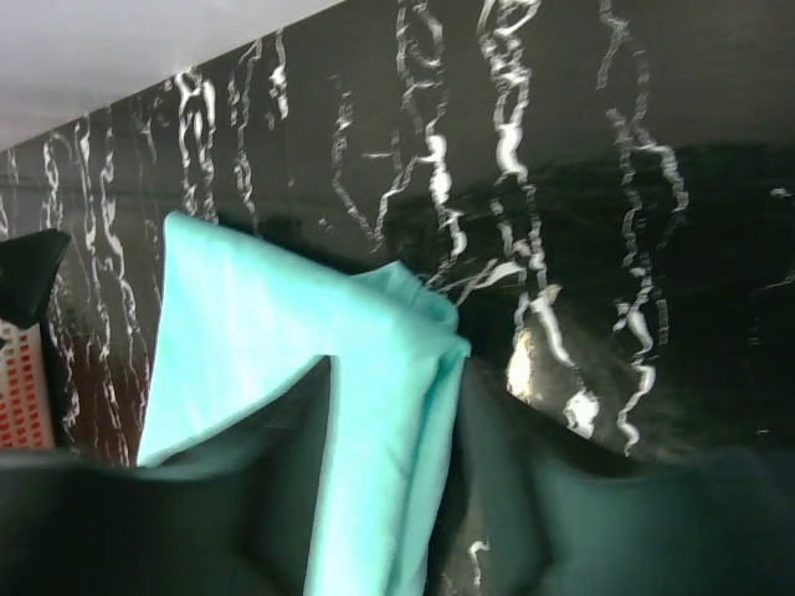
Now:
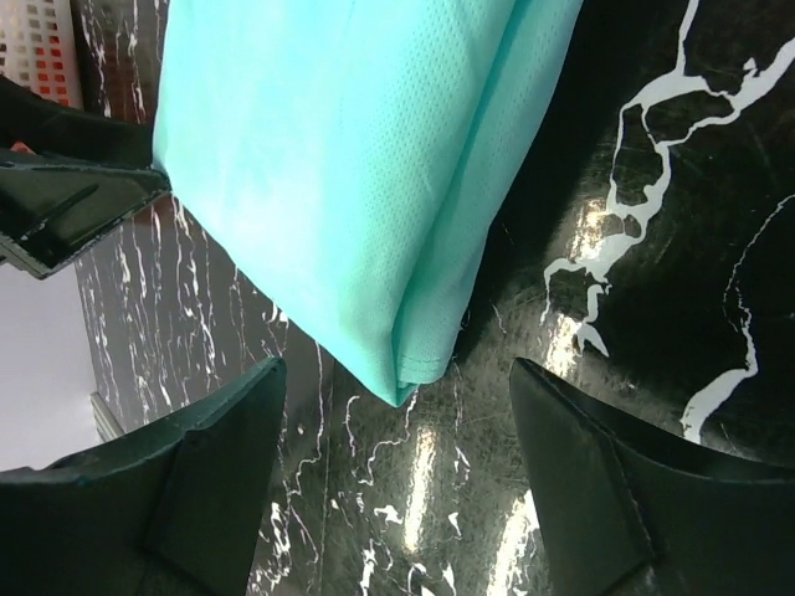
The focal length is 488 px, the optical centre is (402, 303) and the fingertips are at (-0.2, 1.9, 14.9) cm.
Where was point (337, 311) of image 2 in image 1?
out of view
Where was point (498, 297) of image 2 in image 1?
[444, 567]
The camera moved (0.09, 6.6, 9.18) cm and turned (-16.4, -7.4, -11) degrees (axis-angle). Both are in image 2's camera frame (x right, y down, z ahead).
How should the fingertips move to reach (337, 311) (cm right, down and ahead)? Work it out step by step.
Same point in image 1: out of view, so can't triangulate
Depth by eye ≈ 16.5 cm
Right of the camera = (x − centre x) × depth ÷ focal length = (337 − 402) × 16.5 ÷ 488 = -2.2 cm
Down from the camera = (y − centre y) × depth ÷ focal length = (311 − 303) × 16.5 ÷ 488 = 0.3 cm
From the fingertips = (right, down, depth) − fingertips = (-2.2, 0.3, 16.5) − (-0.2, 1.9, 14.9) = (-2.0, -1.6, 1.6) cm
Between the fingers? no
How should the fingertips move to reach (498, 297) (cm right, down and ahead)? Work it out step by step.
Same point in image 1: (444, 567)
Lens distortion: small
Without the rotation = (444, 567) rotated by (16.4, 7.4, 11) degrees = (467, 418)
Parallax in y = 418 − 297 = 121 px
Pixels from centre = 418 − 303 = 115 px
Depth = (focal length × move down − pixels from centre × move ahead) ÷ parallax = (488 × 6.6 − 115 × 9.18) ÷ 121 = (3220.8 − 1055.7) ÷ 121 = 2165.1 ÷ 121 = 17.9 cm
Right of the camera = (x − centre x) × depth ÷ focal length = (498 − 402) × 17.9 ÷ 488 = 3.5 cm
Down from the camera = (y − centre y) × depth ÷ focal length = (297 − 303) × 17.9 ÷ 488 = -0.2 cm
From the fingertips = (right, down, depth) − fingertips = (3.5, -0.2, 17.9) − (-0.2, 1.9, 14.9) = (3.7, -2.1, 3.0) cm
Between the fingers? no
